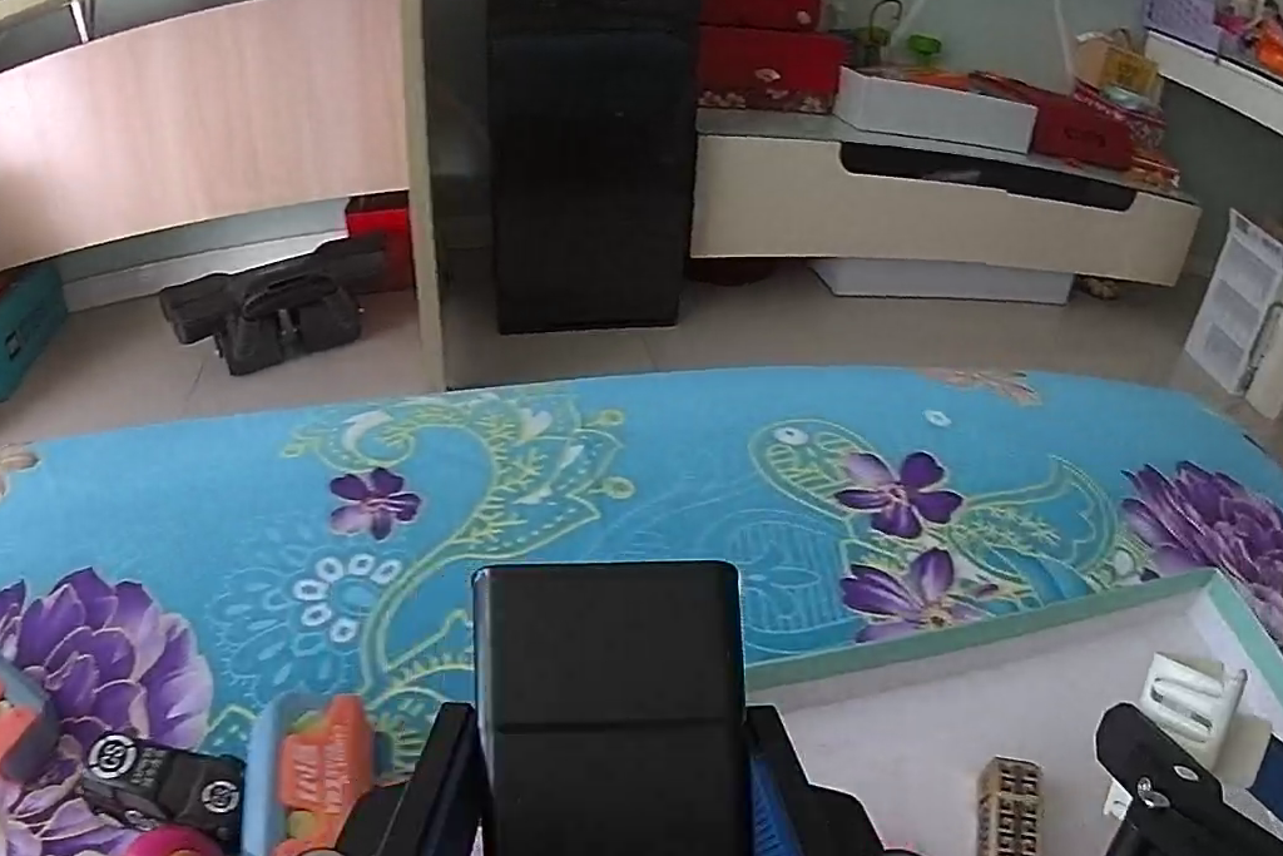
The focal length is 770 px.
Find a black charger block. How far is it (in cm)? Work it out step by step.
Location: (609, 676)
Edges: (481, 734), (745, 727)
Apparent span = √((745 - 481)² + (734 - 727)²) = 264 px
Actual span ≈ 3.6 cm
Distance from the camera = focal length · actual span / apparent span = 770 · 3.6 / 264 = 10.5 cm
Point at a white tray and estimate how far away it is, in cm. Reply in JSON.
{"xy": [901, 726], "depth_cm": 26.1}
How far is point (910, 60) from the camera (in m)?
1.368
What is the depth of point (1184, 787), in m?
0.127
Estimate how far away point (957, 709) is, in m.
0.265
